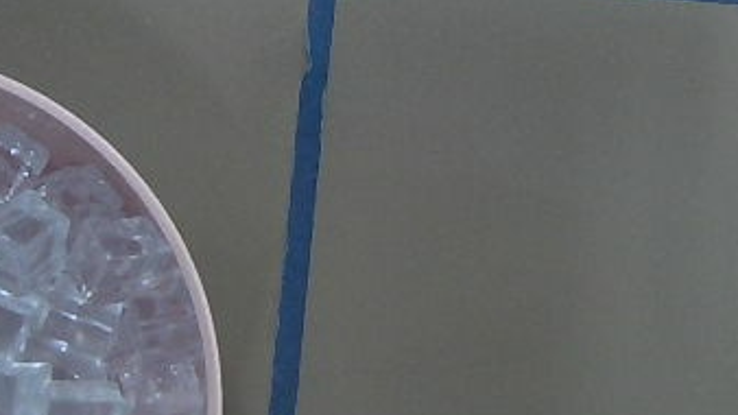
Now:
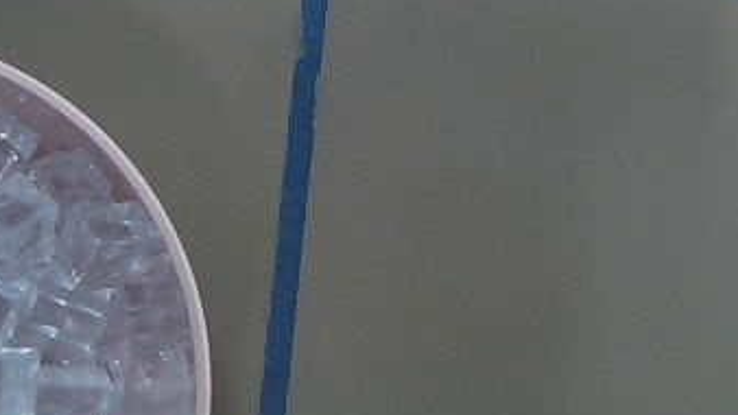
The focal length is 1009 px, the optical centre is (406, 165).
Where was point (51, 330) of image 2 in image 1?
[62, 344]
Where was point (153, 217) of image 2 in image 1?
[163, 231]
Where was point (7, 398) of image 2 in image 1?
[20, 413]
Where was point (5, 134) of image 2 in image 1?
[16, 150]
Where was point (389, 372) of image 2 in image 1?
[397, 383]
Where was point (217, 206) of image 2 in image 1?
[225, 219]
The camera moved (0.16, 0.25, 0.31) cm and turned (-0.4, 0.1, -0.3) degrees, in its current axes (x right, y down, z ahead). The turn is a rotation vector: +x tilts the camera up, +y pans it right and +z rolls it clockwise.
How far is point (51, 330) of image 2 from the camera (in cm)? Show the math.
Match in image 1: (62, 344)
Lens distortion: small
Without the rotation = (62, 344) rotated by (0.4, -0.1, 0.3) degrees = (60, 335)
Disparity in x = 60 - 51 = 9 px, too small to triangulate
Estimated depth: about 31.7 cm
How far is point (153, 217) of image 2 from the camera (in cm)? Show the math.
Match in image 1: (163, 231)
Lens distortion: small
Without the rotation = (163, 231) rotated by (0.4, -0.1, 0.3) degrees = (161, 223)
Disparity in x = 161 - 153 = 8 px, too small to triangulate
Estimated depth: about 28.0 cm
